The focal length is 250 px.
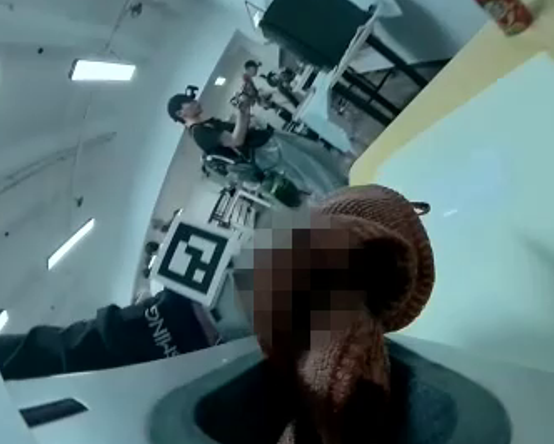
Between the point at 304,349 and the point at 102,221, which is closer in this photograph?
the point at 304,349

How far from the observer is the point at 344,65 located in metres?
1.177

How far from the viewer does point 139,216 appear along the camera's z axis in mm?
5069

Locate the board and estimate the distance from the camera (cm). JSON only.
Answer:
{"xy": [538, 201], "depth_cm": 10.2}

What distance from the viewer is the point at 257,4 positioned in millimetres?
2464

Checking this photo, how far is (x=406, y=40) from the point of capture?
153.3 cm

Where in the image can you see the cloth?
(364,277)

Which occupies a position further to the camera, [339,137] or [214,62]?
[214,62]

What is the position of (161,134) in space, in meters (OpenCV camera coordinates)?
(-2.198, -1.580, 4.515)

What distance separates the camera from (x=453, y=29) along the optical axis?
3.316ft

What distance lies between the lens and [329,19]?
3.631ft

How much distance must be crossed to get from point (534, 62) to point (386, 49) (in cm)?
168.5

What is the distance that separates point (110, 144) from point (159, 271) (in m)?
5.509

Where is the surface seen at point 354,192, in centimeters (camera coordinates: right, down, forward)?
(3.2, -1.2, 10.0)

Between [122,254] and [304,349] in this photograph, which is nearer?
[304,349]

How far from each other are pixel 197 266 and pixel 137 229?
5670 millimetres

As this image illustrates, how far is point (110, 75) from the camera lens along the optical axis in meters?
2.799

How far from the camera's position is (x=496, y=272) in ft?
0.390

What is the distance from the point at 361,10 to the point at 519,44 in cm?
128.0
